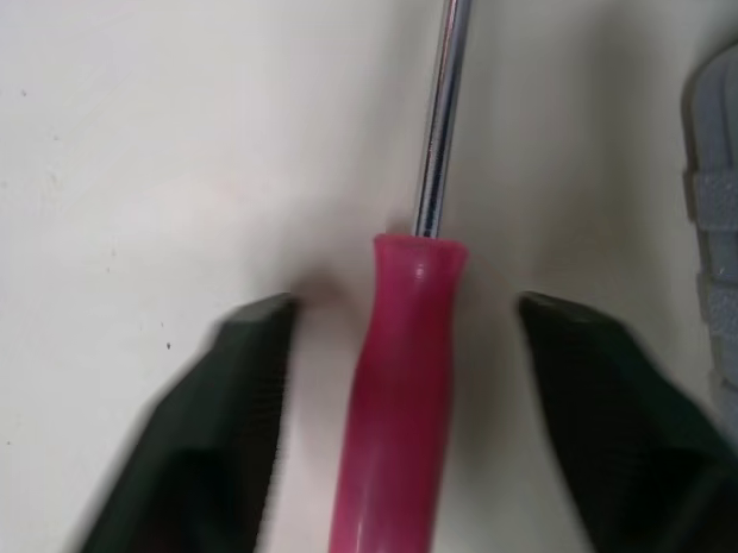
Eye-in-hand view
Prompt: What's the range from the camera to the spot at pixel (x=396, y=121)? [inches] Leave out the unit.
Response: 3.9

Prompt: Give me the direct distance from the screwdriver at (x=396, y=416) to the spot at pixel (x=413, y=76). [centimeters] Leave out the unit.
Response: 7.0

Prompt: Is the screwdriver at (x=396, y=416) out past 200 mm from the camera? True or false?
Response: false

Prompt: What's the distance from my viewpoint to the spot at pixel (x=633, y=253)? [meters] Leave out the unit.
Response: 0.107

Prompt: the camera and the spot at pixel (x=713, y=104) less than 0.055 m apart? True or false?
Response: false

